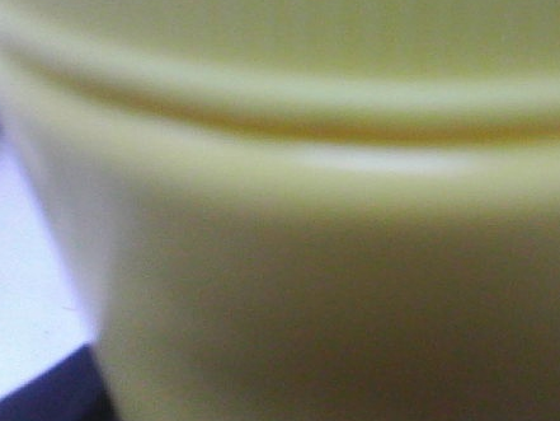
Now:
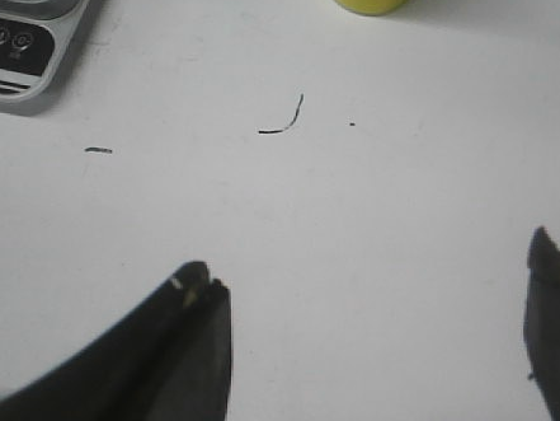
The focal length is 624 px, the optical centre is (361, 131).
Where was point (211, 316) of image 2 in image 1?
on the gripper
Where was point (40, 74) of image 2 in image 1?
out of view
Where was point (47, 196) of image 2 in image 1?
out of view
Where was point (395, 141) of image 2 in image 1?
out of view
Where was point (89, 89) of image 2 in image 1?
out of view
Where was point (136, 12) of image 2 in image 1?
out of view
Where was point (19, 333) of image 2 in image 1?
out of view
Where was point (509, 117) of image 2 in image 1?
out of view
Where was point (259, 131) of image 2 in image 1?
out of view
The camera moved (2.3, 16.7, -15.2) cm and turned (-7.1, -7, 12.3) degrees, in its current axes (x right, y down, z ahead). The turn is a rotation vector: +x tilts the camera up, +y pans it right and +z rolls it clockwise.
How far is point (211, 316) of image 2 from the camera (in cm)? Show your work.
Same point in image 1: it moves with the camera, so can't triangulate
Depth ≈ 10.4 cm
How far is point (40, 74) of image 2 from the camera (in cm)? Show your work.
Same point in image 1: out of view, so can't triangulate
Depth ≈ 36.1 cm
